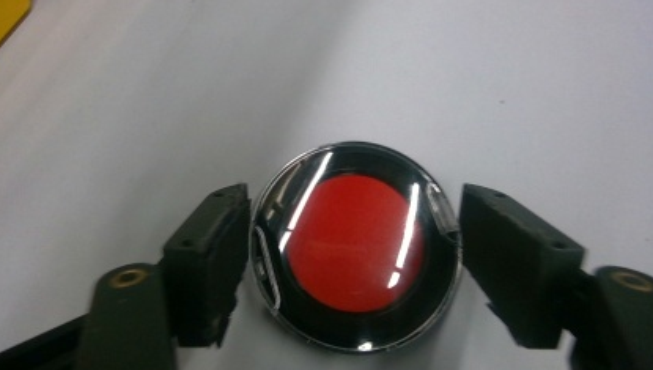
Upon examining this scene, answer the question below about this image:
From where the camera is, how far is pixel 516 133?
4.96 inches

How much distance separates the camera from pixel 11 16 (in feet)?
0.417

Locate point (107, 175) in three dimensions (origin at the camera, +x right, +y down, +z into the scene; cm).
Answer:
(-7.5, -0.3, 11.6)

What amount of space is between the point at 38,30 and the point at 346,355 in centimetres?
16.7

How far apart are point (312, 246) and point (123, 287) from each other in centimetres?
4.6

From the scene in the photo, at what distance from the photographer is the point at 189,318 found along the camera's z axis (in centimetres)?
6.4

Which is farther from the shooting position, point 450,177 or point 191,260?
point 450,177

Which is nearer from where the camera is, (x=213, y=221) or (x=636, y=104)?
(x=213, y=221)

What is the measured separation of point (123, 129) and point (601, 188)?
0.172 meters

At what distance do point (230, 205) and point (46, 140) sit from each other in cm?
8.7

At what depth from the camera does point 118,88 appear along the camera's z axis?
0.415ft

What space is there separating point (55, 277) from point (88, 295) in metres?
0.012

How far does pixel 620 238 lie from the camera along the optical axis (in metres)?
0.116

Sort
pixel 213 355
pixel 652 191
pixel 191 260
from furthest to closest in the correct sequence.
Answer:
pixel 652 191
pixel 213 355
pixel 191 260

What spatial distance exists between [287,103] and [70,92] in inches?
3.19

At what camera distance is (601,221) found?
117 millimetres

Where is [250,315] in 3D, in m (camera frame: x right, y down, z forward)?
(-0.023, 0.040, 0.104)

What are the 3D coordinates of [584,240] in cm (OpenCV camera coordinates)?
(8.7, 1.9, 11.5)

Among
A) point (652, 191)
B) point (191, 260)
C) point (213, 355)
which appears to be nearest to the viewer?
point (191, 260)

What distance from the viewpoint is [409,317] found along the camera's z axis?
8.5 centimetres

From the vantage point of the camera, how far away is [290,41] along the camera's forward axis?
13.5 centimetres

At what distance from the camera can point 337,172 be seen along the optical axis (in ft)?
0.308

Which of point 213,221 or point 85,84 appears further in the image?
point 85,84
